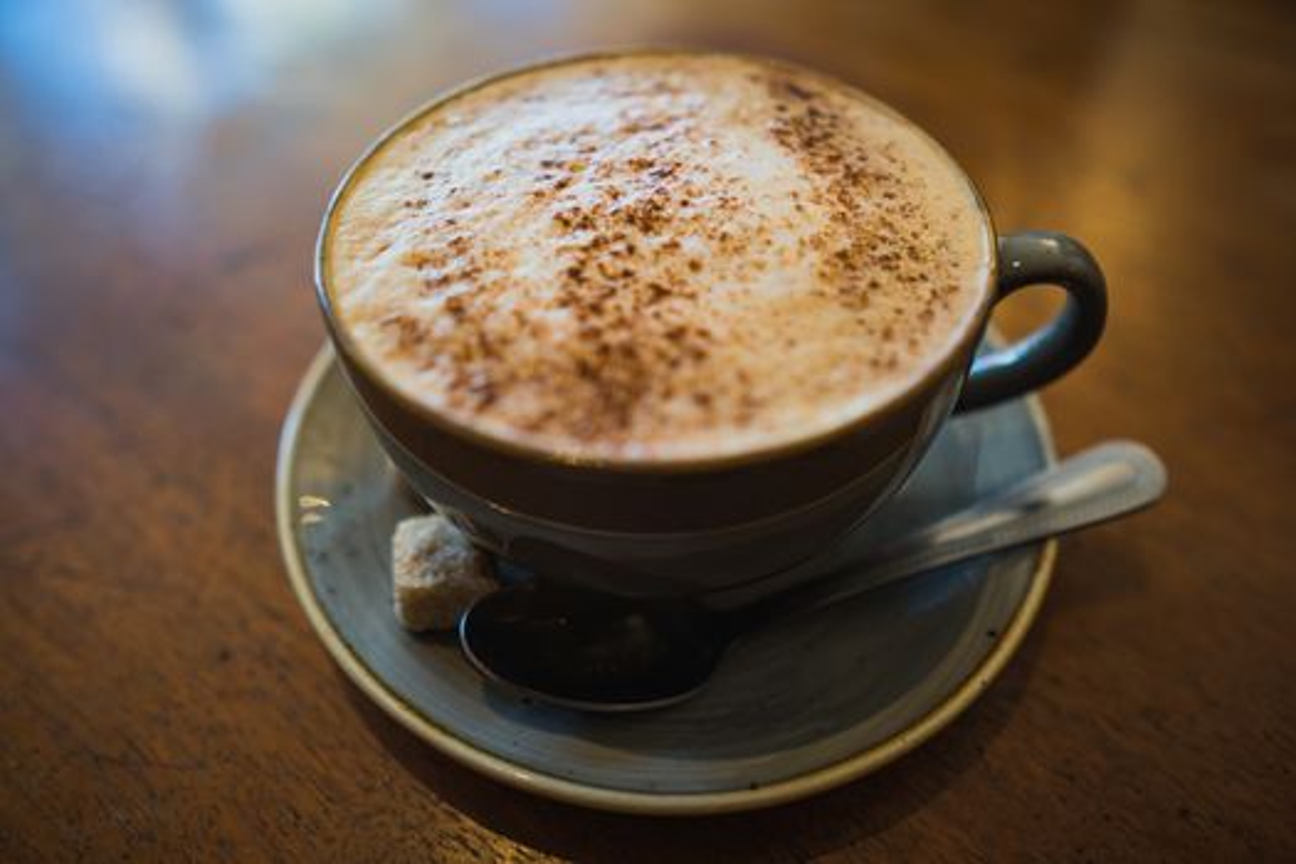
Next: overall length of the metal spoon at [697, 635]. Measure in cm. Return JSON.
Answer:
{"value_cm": 13.6}
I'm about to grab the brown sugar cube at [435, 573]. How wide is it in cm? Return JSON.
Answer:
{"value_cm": 1.8}
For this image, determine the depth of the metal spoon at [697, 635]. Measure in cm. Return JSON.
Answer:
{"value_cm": 27.2}
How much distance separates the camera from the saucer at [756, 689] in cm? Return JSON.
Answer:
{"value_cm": 26.4}
